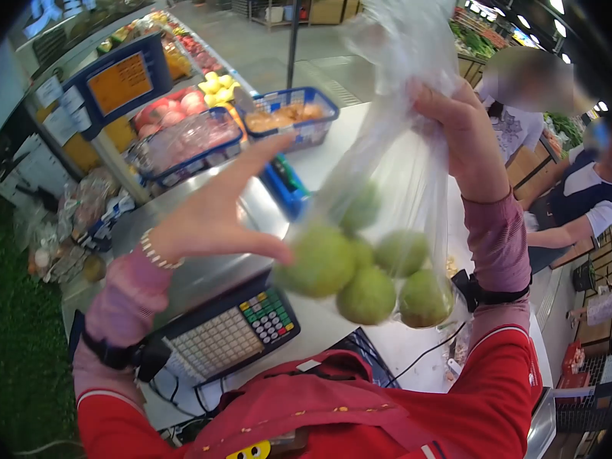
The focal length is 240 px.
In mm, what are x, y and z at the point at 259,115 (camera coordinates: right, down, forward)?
(-143, -358, 667)

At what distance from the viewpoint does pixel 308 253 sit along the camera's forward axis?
9.07 inches

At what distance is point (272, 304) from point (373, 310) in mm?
234

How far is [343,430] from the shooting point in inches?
6.06

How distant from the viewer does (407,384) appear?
1.507ft

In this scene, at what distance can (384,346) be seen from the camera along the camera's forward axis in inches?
20.00

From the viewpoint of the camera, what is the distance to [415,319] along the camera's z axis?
0.243 m

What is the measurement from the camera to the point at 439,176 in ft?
0.648

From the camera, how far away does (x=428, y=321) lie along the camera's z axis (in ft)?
0.774

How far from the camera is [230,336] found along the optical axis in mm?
392

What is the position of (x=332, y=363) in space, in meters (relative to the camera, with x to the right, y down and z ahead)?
(0.054, 0.266, 0.413)

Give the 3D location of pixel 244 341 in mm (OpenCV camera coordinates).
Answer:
(-119, 217, 410)

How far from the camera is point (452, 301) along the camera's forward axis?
23.7 cm
